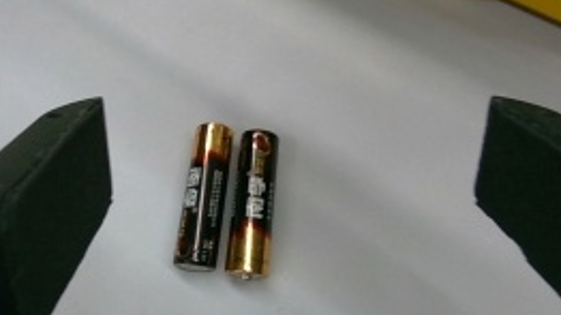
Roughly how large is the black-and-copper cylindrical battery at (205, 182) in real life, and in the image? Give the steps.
True size ≈ 4.8 cm
Edges: (194, 268), (213, 123)
Size in pixels = sqrt((213 - 194)^2 + (268 - 123)^2) = 146 px
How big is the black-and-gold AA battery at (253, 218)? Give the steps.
True size ≈ 4.8 cm
Edges: (246, 277), (264, 132)
Size in pixels = sqrt((264 - 246)^2 + (277 - 132)^2) = 146 px
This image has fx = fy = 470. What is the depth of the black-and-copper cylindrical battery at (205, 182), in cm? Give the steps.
Distance from the camera = focal length * true size / size in pixels = 470 * 4.8 / 146 = 15.5 cm
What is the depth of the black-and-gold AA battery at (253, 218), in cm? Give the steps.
Distance from the camera = focal length * true size / size in pixels = 470 * 4.8 / 146 = 15.5 cm
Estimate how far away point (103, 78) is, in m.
0.19
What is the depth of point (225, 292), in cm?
14.9
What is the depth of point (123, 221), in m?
0.16
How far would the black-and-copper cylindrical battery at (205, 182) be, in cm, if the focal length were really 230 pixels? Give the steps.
Distance from the camera = focal length * true size / size in pixels = 230 * 4.8 / 146 = 7.6 cm
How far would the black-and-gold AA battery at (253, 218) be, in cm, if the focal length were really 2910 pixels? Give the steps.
Distance from the camera = focal length * true size / size in pixels = 2910 * 4.8 / 146 = 95.7 cm
